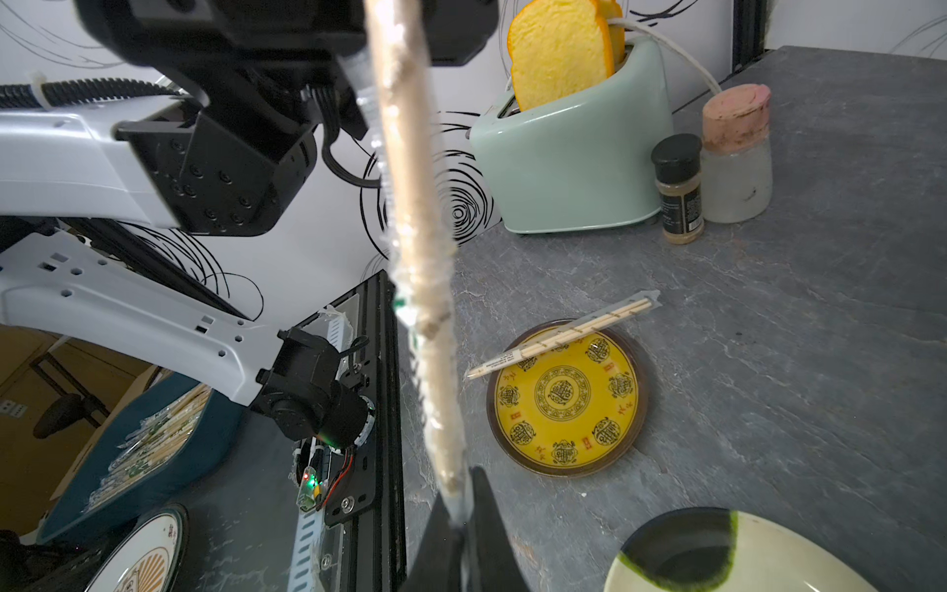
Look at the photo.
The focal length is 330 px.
### I'm wondering whether the yellow plate is less wide than 9 cm.
(a) Yes (b) No
b

